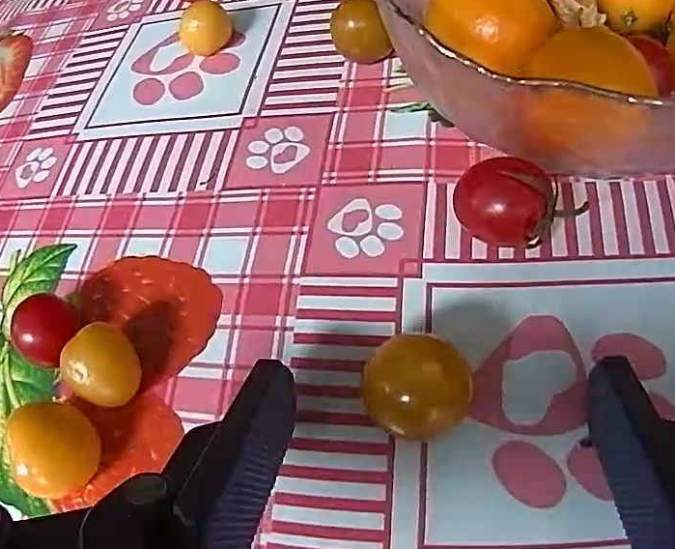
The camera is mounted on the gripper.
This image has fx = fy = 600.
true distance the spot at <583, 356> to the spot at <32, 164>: 7.6 inches
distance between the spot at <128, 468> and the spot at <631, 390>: 4.5 inches
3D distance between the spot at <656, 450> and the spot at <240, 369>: 3.7 inches
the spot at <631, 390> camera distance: 3.7 inches
